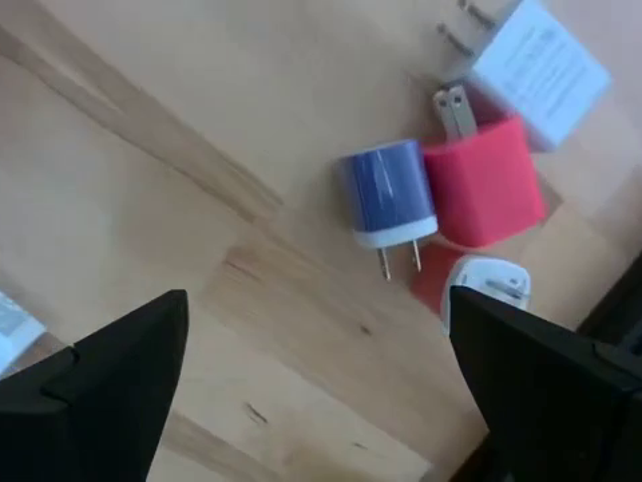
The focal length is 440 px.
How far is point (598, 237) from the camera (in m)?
0.196
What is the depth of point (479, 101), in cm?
16.1
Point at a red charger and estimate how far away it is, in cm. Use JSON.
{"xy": [487, 198], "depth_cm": 15.5}
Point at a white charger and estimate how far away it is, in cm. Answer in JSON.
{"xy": [535, 75], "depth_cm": 15.6}
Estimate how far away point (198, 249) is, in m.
0.177
